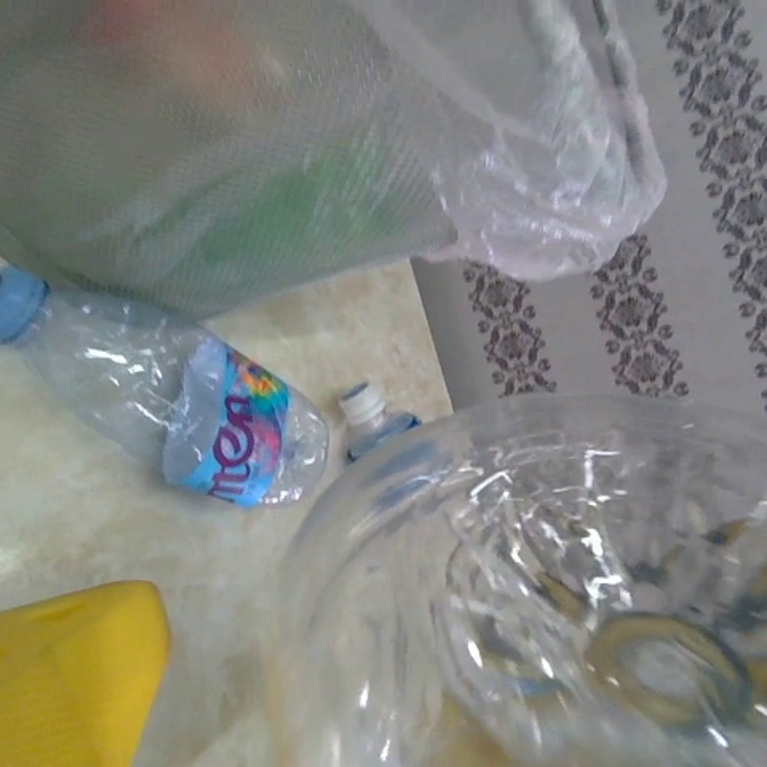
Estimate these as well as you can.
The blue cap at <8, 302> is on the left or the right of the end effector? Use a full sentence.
To grasp the blue cap at <8, 302>, the jaws have to slide left.

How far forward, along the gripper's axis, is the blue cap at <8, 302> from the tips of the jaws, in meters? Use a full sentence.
Along where the gripper points, the separation between its tips and the blue cap at <8, 302> is 0.180 m.

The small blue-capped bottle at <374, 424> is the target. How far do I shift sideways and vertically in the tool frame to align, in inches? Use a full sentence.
In the tool frame, pointing the fingers straight at the small blue-capped bottle at <374, 424> calls for a shift of 3.2 in to the left and 6.6 in down.

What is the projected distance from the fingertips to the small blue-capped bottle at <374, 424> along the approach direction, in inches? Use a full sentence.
Along the gripper's pointing direction, the small blue-capped bottle at <374, 424> lies ahead of the fingertips by 14.1 in.

